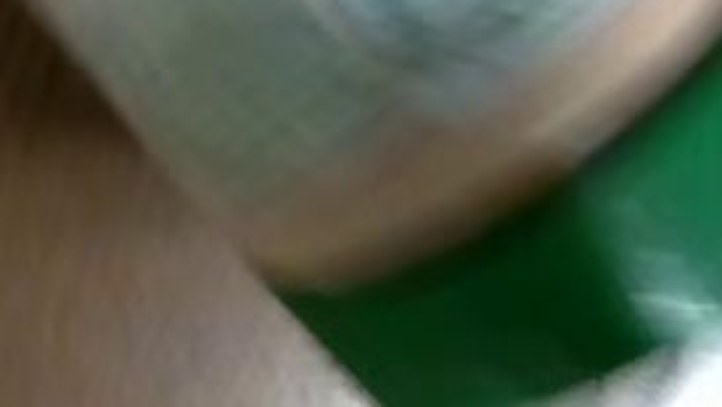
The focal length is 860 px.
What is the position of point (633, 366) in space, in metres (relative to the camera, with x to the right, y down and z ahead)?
(0.024, 0.015, 0.086)

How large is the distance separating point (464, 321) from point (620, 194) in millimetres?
18

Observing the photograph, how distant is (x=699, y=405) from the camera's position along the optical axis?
17.1cm

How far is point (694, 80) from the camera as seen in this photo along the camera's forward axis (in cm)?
8.6

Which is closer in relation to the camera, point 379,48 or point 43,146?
point 379,48

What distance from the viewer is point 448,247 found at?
0.09 metres

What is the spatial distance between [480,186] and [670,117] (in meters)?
0.02

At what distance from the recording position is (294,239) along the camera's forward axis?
0.292 feet

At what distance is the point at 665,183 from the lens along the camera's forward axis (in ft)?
0.28

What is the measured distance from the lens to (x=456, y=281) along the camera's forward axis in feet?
0.28

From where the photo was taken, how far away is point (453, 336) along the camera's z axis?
89 millimetres

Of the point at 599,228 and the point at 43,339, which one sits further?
the point at 43,339

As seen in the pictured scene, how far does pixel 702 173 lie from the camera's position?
0.09m

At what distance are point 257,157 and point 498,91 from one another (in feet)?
0.08

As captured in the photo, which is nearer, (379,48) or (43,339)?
(379,48)

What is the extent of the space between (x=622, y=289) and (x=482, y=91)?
2.2cm

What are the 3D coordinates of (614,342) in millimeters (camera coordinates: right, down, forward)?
(22, 13, 85)

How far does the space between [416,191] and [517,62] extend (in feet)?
0.05

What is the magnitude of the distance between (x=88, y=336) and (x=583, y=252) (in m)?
0.10

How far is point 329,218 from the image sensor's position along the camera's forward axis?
0.09 m

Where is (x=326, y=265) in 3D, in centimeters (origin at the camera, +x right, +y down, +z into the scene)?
(-0.4, 0.6, 8.9)
